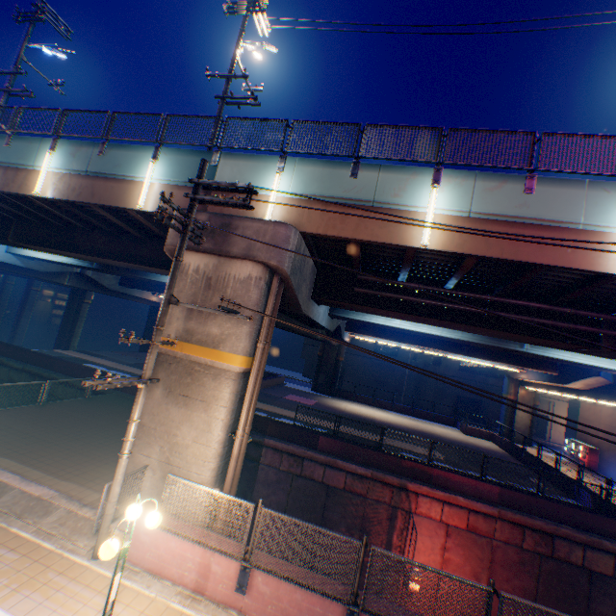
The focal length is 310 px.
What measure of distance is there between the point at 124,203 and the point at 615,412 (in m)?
39.3

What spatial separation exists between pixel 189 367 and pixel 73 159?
403 inches

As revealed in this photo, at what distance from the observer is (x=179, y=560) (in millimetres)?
6945

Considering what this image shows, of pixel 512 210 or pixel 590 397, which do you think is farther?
pixel 590 397

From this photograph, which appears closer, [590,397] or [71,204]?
[71,204]

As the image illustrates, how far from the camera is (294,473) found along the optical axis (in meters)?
16.9

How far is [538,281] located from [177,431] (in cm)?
1233

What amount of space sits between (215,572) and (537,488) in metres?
15.6

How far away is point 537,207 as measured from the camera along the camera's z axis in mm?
8625

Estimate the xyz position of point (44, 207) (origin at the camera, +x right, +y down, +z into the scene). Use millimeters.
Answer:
(-11819, -4516, 13828)

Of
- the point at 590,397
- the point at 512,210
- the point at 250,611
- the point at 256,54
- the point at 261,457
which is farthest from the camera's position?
the point at 590,397

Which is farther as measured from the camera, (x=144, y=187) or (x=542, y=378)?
(x=542, y=378)

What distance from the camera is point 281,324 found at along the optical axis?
14625mm

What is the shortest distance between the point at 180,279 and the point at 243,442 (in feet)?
17.9

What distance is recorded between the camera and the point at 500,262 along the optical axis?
947 cm

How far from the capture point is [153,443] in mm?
9117

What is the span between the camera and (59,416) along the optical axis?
14133 mm

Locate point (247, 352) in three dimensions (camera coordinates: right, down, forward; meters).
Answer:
(-1.77, 1.32, 9.09)

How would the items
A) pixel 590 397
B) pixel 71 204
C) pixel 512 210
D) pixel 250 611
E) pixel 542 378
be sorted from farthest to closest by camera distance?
pixel 542 378, pixel 590 397, pixel 71 204, pixel 512 210, pixel 250 611

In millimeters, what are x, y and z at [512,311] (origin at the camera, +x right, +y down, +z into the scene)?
(7637, 126, 11500)

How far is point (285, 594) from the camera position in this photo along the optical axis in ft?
21.0

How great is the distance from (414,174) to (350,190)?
6.46 ft

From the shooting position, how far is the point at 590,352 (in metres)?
11.9
